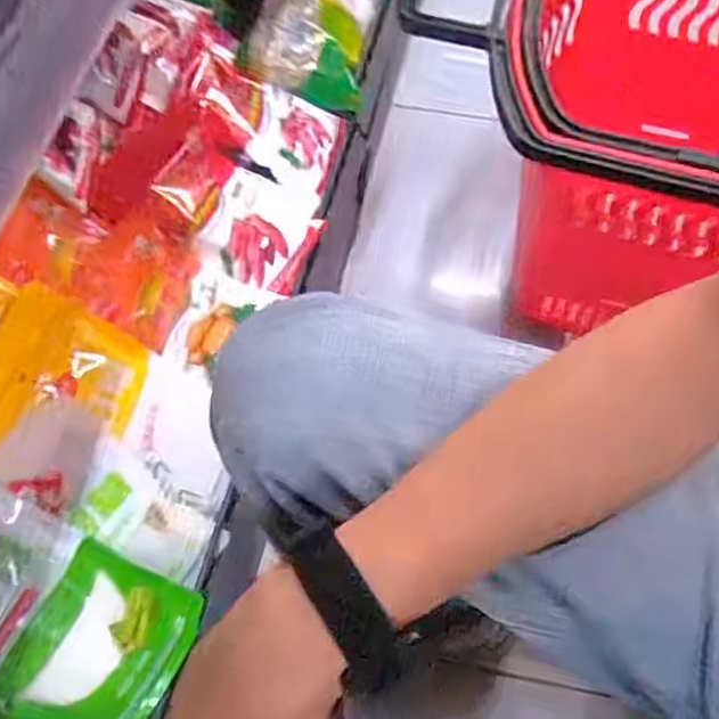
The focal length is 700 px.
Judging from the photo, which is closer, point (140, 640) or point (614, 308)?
point (140, 640)

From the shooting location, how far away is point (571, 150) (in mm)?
546

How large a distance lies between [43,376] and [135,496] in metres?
0.120

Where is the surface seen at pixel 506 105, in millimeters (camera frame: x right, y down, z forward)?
(124, -212, 590)

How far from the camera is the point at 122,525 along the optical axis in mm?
575

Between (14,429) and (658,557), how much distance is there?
0.444m

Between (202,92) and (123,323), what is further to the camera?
(202,92)

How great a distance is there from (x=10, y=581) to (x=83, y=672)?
0.089 meters

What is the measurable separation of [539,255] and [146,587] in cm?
49.9

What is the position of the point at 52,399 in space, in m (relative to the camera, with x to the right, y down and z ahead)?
(-0.231, 0.031, 0.547)

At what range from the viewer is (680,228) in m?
0.604

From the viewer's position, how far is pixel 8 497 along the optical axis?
1.695ft

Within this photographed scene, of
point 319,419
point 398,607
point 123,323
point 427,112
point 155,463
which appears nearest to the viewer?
point 398,607

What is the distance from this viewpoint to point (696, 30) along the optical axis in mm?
725

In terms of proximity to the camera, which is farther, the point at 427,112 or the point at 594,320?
the point at 427,112

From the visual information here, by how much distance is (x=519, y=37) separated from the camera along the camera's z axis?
0.616m

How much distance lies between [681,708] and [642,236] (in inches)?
16.30

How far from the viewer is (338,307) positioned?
0.358 m

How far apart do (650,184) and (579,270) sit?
0.181m

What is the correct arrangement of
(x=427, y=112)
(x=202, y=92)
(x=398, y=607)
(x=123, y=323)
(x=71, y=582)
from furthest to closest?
(x=427, y=112)
(x=202, y=92)
(x=123, y=323)
(x=71, y=582)
(x=398, y=607)

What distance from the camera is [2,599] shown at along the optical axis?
513 millimetres

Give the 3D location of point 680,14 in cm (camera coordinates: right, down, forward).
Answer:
(33.1, -35.4, 71.7)

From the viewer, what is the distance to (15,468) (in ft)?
1.719
